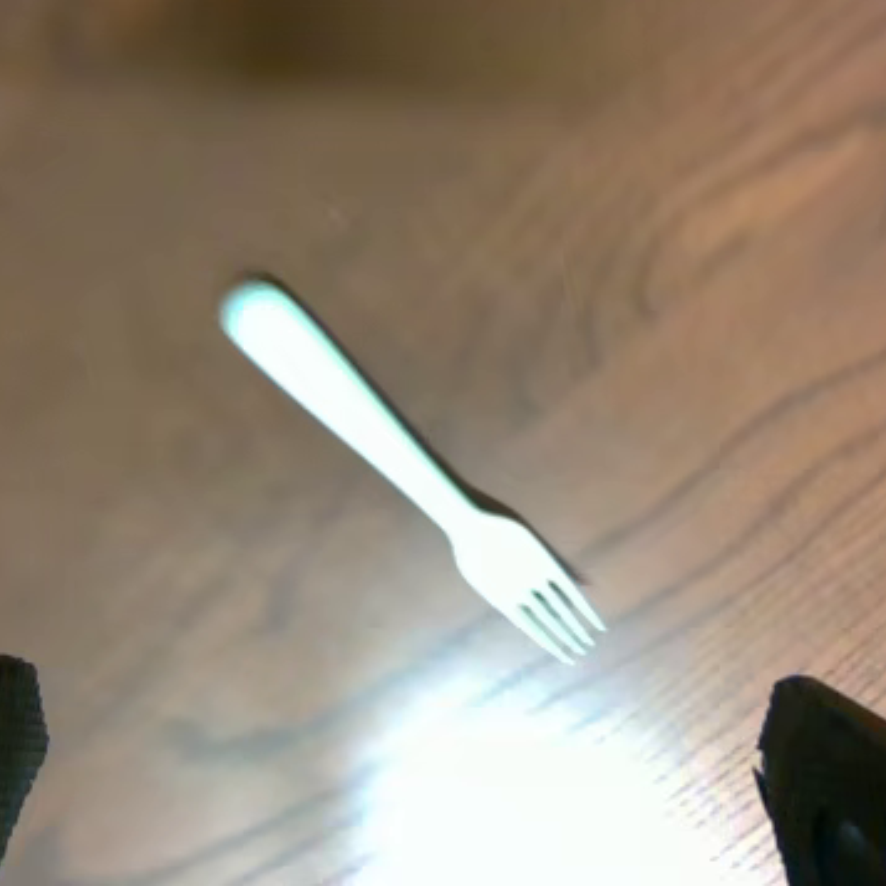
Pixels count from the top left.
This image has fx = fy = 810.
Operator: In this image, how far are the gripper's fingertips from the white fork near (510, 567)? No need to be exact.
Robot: about 18 cm
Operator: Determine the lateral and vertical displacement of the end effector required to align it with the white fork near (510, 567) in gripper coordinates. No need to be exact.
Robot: right 4 cm / down 8 cm
